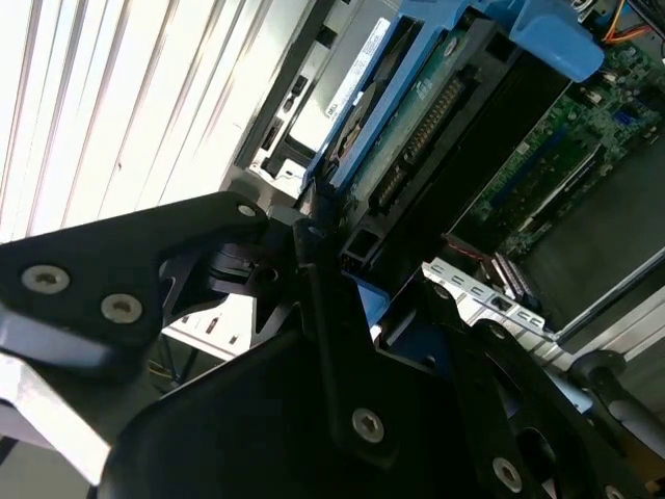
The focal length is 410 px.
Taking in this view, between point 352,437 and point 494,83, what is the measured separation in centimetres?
8.9

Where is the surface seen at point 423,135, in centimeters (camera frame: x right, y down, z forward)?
(2.6, -3.1, 11.4)

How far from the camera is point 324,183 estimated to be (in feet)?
0.53

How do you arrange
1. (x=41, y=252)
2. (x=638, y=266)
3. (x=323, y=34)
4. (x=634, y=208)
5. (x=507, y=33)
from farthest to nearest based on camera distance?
(x=634, y=208), (x=638, y=266), (x=323, y=34), (x=507, y=33), (x=41, y=252)

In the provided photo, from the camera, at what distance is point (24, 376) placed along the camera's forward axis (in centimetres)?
6.5

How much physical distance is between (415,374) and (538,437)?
35 mm

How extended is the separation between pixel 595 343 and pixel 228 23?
662 millimetres

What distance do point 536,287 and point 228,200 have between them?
445 mm

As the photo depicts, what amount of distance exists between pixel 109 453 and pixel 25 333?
0.02m

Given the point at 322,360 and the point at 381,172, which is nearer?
the point at 322,360

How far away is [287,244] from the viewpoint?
0.12 m

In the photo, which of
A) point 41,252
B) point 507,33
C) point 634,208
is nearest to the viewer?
point 41,252

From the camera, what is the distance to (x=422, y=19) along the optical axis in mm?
138

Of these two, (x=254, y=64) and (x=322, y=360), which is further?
(x=254, y=64)

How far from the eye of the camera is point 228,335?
2.096 feet

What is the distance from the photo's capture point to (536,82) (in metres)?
0.10

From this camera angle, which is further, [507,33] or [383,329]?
[383,329]

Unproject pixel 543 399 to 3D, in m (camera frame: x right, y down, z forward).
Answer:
(0.053, 0.038, 0.102)

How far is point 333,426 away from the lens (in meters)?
0.07

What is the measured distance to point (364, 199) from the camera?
0.423 ft

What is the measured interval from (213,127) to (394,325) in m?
0.41

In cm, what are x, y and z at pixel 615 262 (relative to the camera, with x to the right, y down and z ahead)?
(26.5, 1.5, 37.9)

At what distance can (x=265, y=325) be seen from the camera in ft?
0.35
